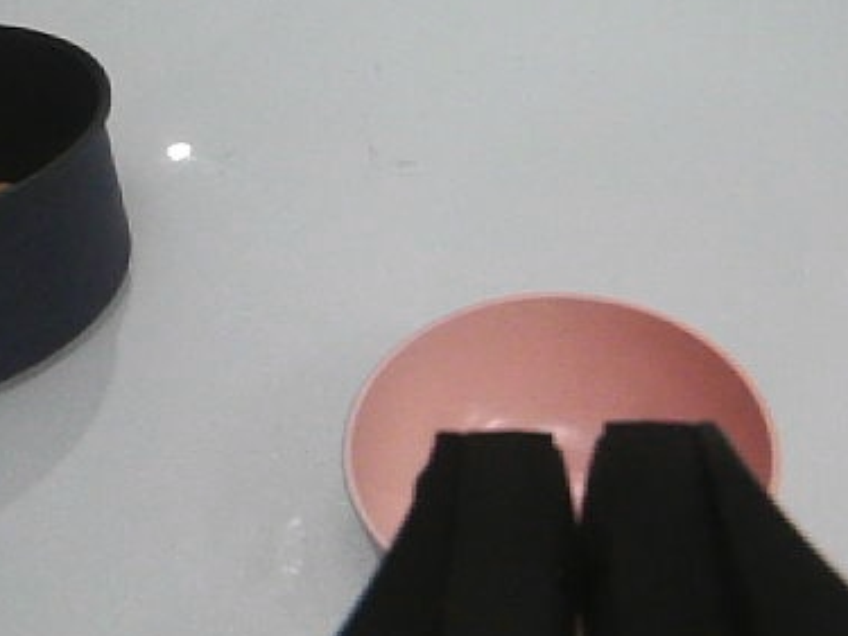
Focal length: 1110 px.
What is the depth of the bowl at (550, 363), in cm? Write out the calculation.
Physical size: about 13.4 cm
Edges: (347, 436), (748, 377)
Size in pixels = sqrt((748 - 347)^2 + (436 - 377)^2) = 405 px
Depth = focal length * physical size / size in pixels = 1110 * 13.4 / 405 = 36.7 cm
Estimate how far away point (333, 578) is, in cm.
37.1
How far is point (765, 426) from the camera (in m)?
0.35
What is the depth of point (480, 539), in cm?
9.1
